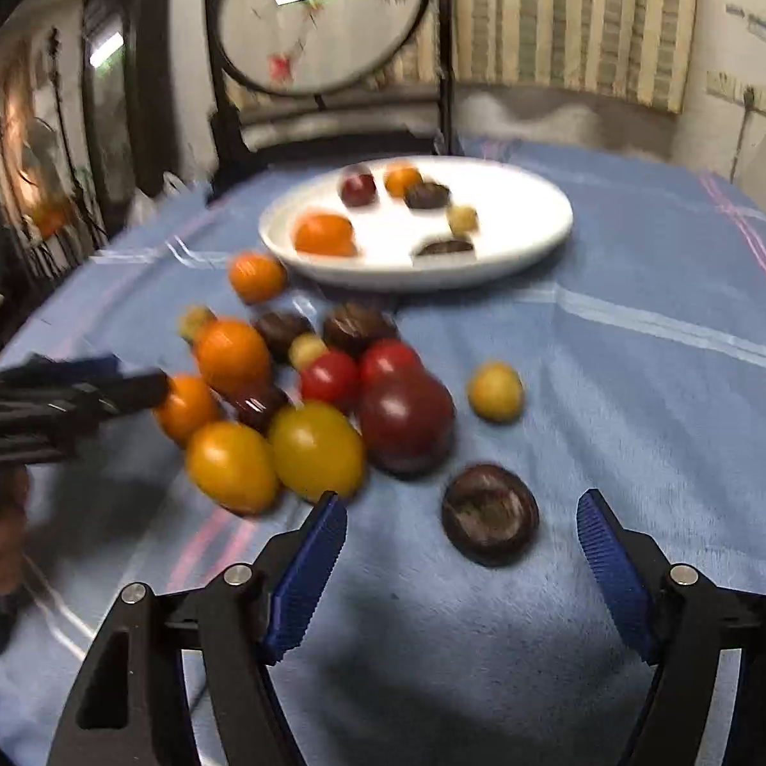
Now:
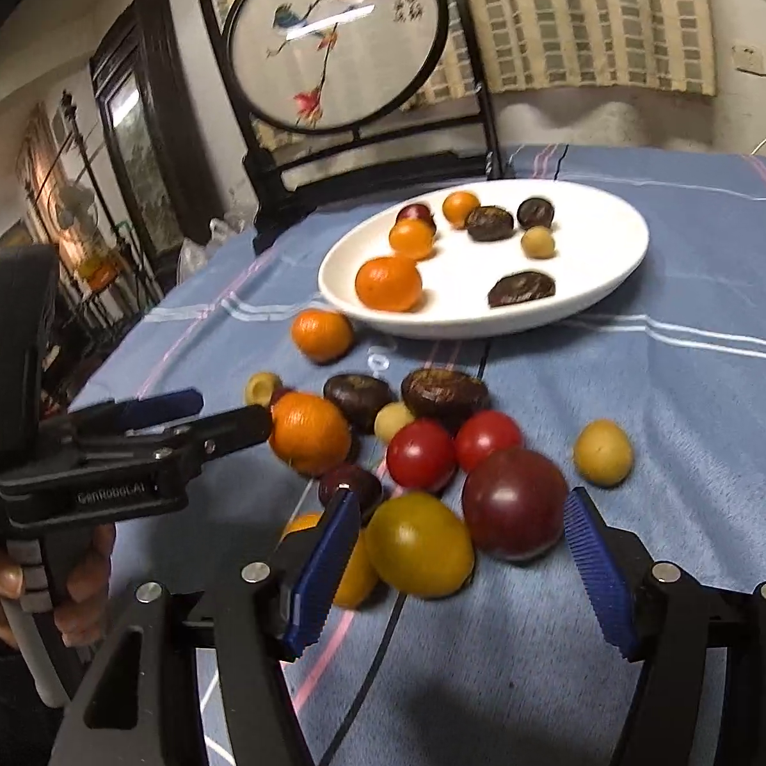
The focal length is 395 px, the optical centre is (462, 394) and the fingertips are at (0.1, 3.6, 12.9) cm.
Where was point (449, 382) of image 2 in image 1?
[363, 318]
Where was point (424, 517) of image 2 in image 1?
[322, 423]
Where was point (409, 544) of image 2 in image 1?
[304, 444]
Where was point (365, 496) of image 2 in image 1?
[272, 407]
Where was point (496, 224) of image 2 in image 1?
[434, 198]
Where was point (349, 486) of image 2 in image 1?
[259, 400]
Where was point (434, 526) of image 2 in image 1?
[329, 432]
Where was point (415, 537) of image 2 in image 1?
[311, 439]
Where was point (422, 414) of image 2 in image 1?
[335, 345]
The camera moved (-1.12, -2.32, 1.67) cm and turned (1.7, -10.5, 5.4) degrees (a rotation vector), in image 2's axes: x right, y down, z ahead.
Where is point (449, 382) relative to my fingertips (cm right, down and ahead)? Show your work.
Match in image 1: (363, 318)
Lens distortion: small
Corrected for the turn = (363, 318) rotated by (-1.7, 10.5, -5.4) degrees = (432, 338)
Shift in y = 338 - 382 = -44 px
Pixels from centre = 338 - 394 = -56 px
Depth = (focal length * move down - pixels from centre * move ahead) / shift = (395 * (-2.32) - (-56) * 1.67) / (-44) = (-916.4 - (-93.52)) / (-44) = -822.88 / (-44) = 18.7 cm
Right of the camera = (x - centre x) * depth / focal length = (449 - 462) * 18.7 / 395 = -0.6 cm
Down from the camera = (y - centre y) * depth / focal length = (382 - 394) * 18.7 / 395 = -0.6 cm
From the fingertips = (right, down, depth) - fingertips = (-0.6, -0.6, 18.7) - (0.1, 3.6, 12.9) = (-0.7, -4.2, 5.8) cm
Between the fingers? no
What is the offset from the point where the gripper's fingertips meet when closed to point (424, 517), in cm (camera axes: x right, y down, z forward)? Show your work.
Match in image 1: (322, 423)
Lens distortion: small
Corrected for the turn = (322, 423) rotated by (-1.7, 10.5, -5.4) degrees = (403, 442)
Shift in y = 442 - 517 = -75 px
Pixels from centre = 442 - 394 = 48 px
Depth = (focal length * move down - pixels from centre * move ahead) / shift = (395 * (-2.32) - 48 * 1.67) / (-75) = (-916.4 - 80.16) / (-75) = -996.56 / (-75) = 13.3 cm
Right of the camera ≈ -1.3 cm
Down from the camera ≈ 4.3 cm
From the fingertips = (right, down, depth) - fingertips = (-1.3, 4.3, 13.3) - (0.1, 3.6, 12.9) = (-1.4, 0.7, 0.4) cm
Between the fingers? yes
